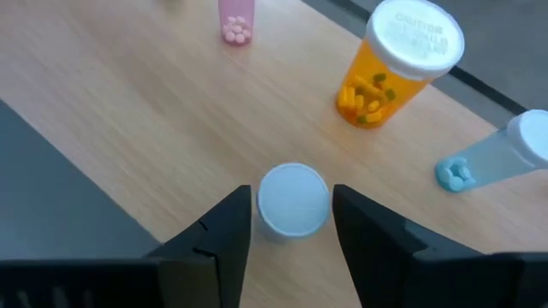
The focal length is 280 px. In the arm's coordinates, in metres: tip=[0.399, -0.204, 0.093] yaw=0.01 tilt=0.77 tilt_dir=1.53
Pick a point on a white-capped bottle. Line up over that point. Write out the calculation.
White-capped bottle: at (292, 199)
Spot straight below the gripper: (299, 200)
Gap right in the picture ~ -0.004 m
Gap up in the picture ~ -0.003 m
Picture right, in the arm's axes = (cos(yaw), sin(yaw)) = (cos(0.01), sin(0.01)) = (1.000, 0.010)
Picture up, in the arm's axes = (-sin(yaw), cos(yaw)) = (-0.010, 1.000)
Move = gap right * picture right + gap up * picture up = -0.004 * (1.000, 0.010) + (-0.003) * (-0.010, 1.000) = (-0.004, -0.003) m
Goal = tip + move = (0.399, -0.204) + (-0.004, -0.003) = (0.395, -0.207) m
Distance to move = sqrt((-0.004)**2 + (-0.003)**2) = 0.005 m
Lined up before the move (within 0.02 m)? 0.005 < 0.02, so yes
